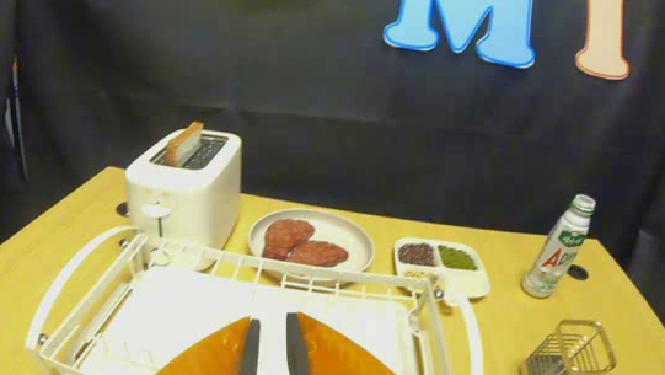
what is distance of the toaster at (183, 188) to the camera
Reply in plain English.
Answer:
The camera is separated from the toaster at (183, 188) by 18.4 inches.
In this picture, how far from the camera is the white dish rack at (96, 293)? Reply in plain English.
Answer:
The white dish rack at (96, 293) is at a depth of 14.2 inches.
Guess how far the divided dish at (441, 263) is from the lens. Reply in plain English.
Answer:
From the lens, the divided dish at (441, 263) is about 26.2 inches away.
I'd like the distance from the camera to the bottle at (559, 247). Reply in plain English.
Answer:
The bottle at (559, 247) is at a depth of 21.8 inches.
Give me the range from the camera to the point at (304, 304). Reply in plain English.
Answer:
From where the picture was taken, the point at (304, 304) is about 20.4 inches away.
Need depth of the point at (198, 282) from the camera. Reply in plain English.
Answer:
Seen from the camera, the point at (198, 282) lies at a depth of 20.1 inches.
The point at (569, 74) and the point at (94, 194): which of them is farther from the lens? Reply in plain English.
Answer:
Between the point at (569, 74) and the point at (94, 194), the one lying at greater depth is the point at (569, 74).
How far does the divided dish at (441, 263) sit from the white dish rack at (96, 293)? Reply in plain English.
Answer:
The real-world distance between the white dish rack at (96, 293) and the divided dish at (441, 263) is approximately 20.8 inches.
